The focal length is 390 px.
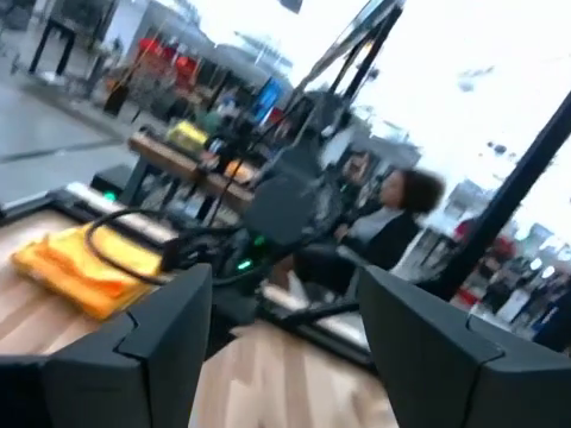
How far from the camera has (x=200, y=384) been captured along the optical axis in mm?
492

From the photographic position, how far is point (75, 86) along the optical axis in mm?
4951

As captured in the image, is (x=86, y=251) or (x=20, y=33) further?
(x=20, y=33)

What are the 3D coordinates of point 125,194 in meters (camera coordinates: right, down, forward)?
(-0.803, -0.098, 1.877)

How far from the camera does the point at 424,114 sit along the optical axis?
15.327 feet

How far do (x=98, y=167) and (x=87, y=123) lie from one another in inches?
61.72

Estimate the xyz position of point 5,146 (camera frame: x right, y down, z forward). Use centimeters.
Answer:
(-227.2, -54.6, 294.7)

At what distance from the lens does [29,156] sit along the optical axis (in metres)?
3.030

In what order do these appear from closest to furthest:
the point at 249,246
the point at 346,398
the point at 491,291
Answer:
the point at 249,246 → the point at 346,398 → the point at 491,291

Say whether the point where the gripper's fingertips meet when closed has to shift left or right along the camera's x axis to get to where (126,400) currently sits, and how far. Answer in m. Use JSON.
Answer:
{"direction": "left", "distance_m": 0.023}

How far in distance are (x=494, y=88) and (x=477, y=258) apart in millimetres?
4574

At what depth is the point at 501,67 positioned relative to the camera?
4455 millimetres

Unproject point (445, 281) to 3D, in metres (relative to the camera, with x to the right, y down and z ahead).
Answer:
(0.292, 0.124, 0.727)

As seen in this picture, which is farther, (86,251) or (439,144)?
(439,144)

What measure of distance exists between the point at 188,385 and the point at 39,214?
701 millimetres

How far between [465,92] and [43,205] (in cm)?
485.2

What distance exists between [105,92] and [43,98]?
77.2 cm

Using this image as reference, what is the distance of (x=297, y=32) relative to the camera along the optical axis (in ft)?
15.418

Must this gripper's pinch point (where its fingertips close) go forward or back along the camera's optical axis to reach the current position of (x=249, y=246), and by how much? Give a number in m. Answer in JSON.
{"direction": "forward", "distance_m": 0.308}

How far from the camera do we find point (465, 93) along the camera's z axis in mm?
4582

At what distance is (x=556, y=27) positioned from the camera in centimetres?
420.6

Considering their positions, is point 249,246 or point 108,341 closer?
point 108,341

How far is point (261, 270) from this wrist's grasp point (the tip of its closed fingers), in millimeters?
305

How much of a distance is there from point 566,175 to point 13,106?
5.932 meters

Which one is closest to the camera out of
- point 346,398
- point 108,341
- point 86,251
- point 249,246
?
point 108,341

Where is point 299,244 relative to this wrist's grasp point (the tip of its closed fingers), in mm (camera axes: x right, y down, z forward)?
(12, 11, 295)

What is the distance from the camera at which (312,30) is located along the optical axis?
468.1cm
